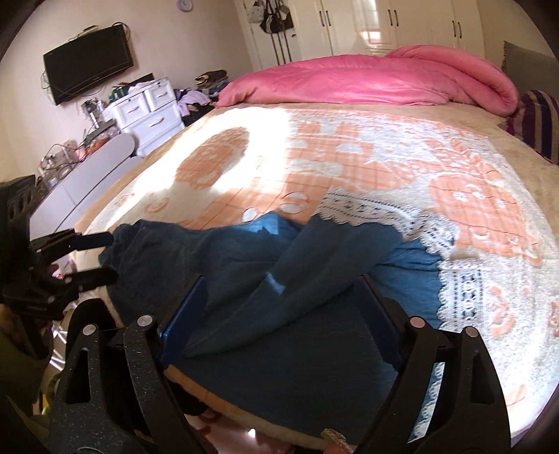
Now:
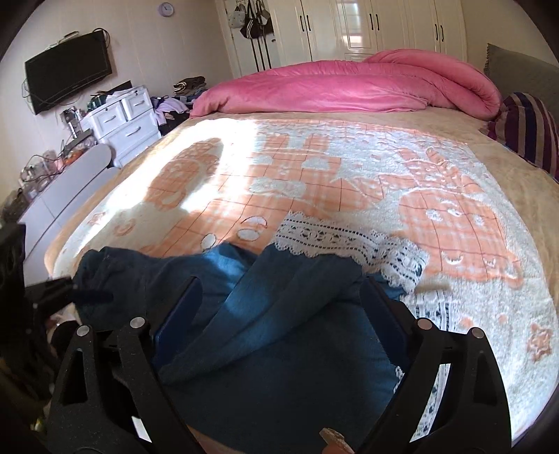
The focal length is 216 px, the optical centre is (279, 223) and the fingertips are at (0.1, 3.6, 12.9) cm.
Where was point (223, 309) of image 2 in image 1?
[272, 274]
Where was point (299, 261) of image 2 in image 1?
[345, 228]
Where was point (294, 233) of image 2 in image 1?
[337, 205]
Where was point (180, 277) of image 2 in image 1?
[223, 246]
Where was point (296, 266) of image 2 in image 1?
[343, 233]
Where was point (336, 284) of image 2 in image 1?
[381, 249]
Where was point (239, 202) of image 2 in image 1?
[279, 180]
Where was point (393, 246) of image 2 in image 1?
[429, 218]
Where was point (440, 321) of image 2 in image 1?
[475, 285]
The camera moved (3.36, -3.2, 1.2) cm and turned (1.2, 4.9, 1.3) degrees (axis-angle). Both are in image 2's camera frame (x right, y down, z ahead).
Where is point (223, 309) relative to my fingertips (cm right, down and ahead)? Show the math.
In image 1: (272, 274)
Lens distortion: too large to triangulate
Estimated depth ≈ 20.3 cm
Right of the camera ≈ -5.7 cm
Down from the camera ≈ 8.8 cm
Offset = (right, down, depth) - fingertips = (-5.7, 8.8, 20.3) - (0.1, 3.6, 12.9) = (-5.8, 5.2, 7.4) cm
Between the fingers? no
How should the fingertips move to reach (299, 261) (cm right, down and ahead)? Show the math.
In image 1: (345, 228)
Lens distortion: small
Corrected for the turn = (345, 228) rotated by (-1.2, -4.9, -1.3) degrees = (325, 231)
Parallax in y = 231 - 261 = -30 px
Pixels from centre = 231 - 223 = 8 px
Depth = (focal length · move down - pixels from centre · move ahead) / parallax = (216 · (-3.2) - 8 · 1.2) / (-30) = (-691.2 - 9.6) / (-30) = -700.8 / (-30) = 23.4 cm
Right of the camera = (x - centre x) · depth / focal length = (299 - 279) · 23.4 / 216 = 2.2 cm
Down from the camera = (y - centre y) · depth / focal length = (261 - 223) · 23.4 / 216 = 4.1 cm
Offset = (right, down, depth) - fingertips = (2.2, 4.1, 23.4) - (0.1, 3.6, 12.9) = (2.1, 0.5, 10.5) cm
Between the fingers? no
